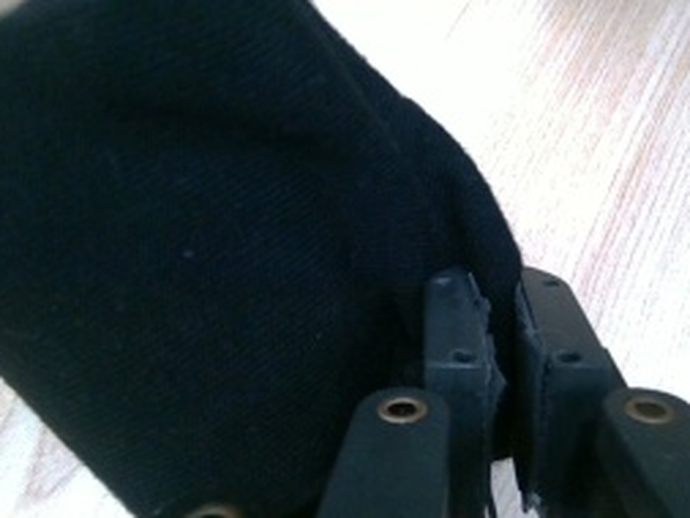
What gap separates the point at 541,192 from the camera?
0.128 m

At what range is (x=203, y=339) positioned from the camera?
0.092 m

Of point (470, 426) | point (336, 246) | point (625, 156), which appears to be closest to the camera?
point (470, 426)

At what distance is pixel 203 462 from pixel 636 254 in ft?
0.319

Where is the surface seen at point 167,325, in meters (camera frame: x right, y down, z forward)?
(-0.026, 0.010, 0.091)

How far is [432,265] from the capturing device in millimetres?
95

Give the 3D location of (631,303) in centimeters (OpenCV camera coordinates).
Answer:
(6.3, 1.0, 12.2)

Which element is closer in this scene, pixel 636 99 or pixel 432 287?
pixel 432 287

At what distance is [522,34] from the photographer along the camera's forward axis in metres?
0.137

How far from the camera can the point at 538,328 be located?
7.8cm

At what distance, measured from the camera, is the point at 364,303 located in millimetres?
95

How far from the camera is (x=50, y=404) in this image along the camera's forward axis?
0.306ft

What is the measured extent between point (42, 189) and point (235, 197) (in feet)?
0.085

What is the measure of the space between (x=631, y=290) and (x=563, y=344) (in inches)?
2.37

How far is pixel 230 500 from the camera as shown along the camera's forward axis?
0.062 m

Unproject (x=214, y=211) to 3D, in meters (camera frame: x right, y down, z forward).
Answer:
(-0.019, -0.007, 0.091)

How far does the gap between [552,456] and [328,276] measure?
43 millimetres

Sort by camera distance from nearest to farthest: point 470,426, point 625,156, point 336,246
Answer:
point 470,426 < point 336,246 < point 625,156

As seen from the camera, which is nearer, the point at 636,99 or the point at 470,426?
the point at 470,426

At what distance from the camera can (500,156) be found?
13.1 cm

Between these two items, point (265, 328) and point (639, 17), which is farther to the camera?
point (639, 17)

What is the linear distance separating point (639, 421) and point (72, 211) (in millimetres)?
80
